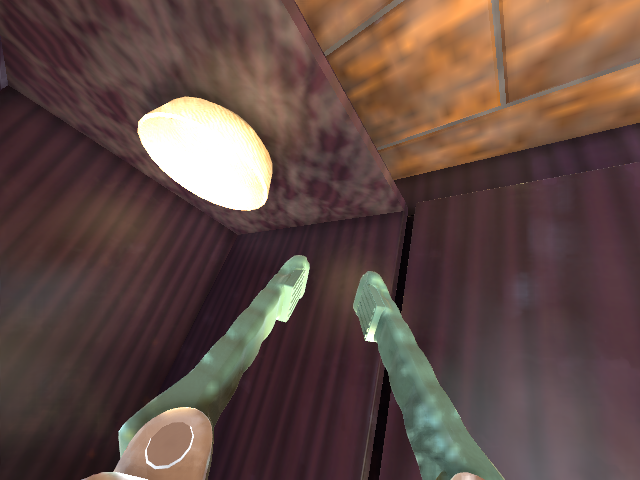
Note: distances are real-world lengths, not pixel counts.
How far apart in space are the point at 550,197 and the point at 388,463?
341 millimetres

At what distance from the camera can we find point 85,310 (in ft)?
1.50

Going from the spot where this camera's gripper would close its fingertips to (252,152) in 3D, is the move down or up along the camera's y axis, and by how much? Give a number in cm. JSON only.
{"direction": "up", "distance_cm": 14.1}

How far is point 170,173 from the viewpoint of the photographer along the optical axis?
0.37m

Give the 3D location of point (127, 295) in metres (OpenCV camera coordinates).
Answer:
(-0.416, 0.120, 0.507)

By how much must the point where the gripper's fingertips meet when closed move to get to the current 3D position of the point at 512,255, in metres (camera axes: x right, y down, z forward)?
(0.209, -0.015, 0.091)

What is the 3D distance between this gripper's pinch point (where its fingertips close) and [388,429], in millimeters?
199

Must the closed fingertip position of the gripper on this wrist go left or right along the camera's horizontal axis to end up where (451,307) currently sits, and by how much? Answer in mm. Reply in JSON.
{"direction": "right", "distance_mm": 146}

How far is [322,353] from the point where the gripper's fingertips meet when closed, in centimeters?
22.0

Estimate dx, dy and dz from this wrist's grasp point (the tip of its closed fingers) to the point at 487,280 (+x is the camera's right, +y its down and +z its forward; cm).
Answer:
(18.2, 1.3, 9.3)

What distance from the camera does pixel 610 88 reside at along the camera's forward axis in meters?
0.28

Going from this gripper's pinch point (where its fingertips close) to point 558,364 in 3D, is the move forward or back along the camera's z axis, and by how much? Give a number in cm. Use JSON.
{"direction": "forward", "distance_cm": 2.9}

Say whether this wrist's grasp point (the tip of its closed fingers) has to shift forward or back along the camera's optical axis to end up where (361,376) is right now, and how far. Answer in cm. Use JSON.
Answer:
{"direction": "forward", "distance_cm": 12.4}

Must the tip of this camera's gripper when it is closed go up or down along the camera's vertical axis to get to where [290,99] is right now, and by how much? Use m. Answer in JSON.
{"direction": "up", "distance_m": 0.198}

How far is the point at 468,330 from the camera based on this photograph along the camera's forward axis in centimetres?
25.4

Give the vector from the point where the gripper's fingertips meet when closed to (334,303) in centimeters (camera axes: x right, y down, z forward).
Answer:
(1.5, 7.0, 20.6)

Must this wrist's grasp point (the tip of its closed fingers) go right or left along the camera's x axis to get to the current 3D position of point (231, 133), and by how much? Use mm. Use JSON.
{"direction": "left", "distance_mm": 112}

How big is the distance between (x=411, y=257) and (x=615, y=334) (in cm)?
19.1

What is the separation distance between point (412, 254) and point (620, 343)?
19.7 centimetres

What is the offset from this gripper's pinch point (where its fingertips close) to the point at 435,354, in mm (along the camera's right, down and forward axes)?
(120, 95, 87)
